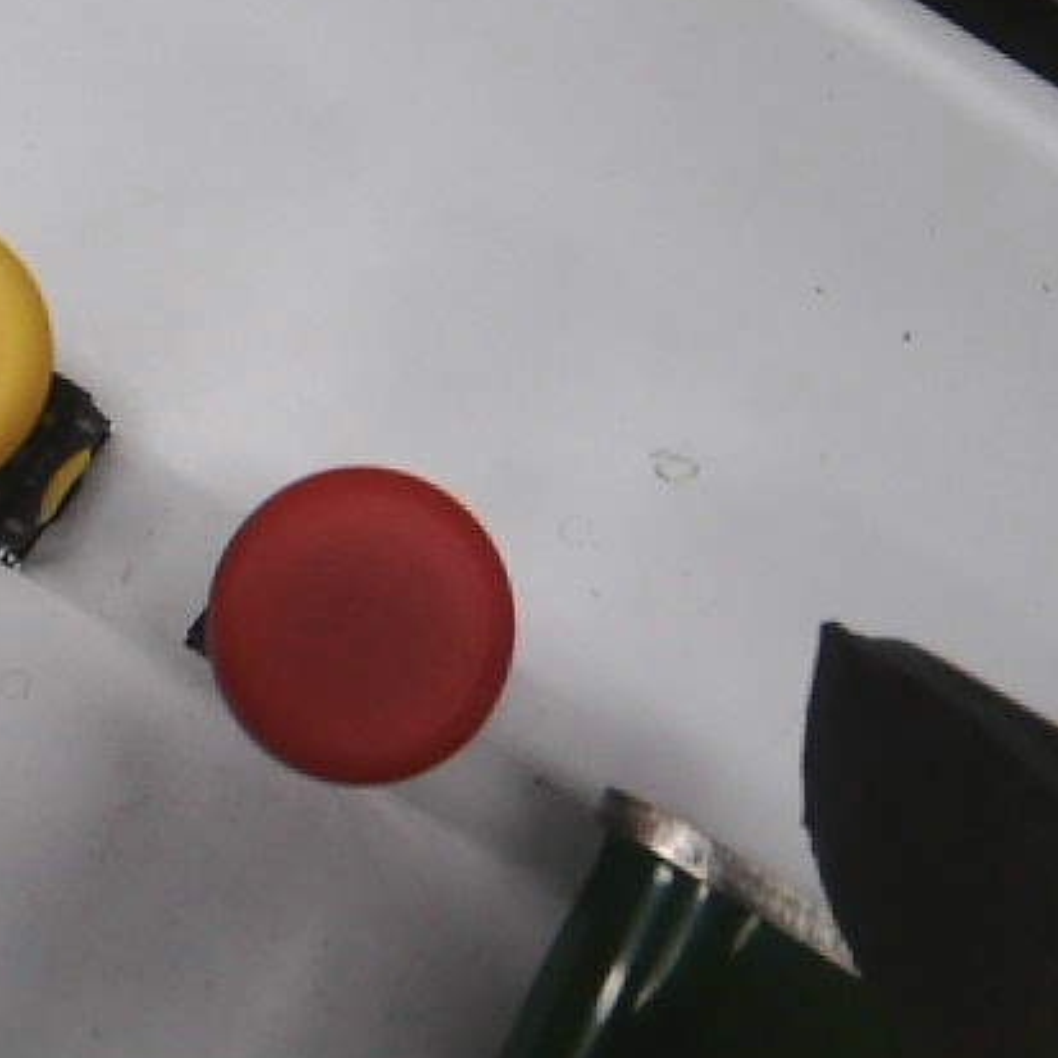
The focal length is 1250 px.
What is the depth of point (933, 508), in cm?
24.6
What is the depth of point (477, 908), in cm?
22.0
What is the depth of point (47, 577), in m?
0.223
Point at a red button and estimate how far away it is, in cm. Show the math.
Pixel: (359, 595)
Opposite edges: (361, 470), (361, 782)
Size in pixels = 782 - 470 = 312 px
Real size: about 3.8 cm
Distance from the camera = focal length * real size / size in pixels = 1250 * 3.8 / 312 = 15.2 cm
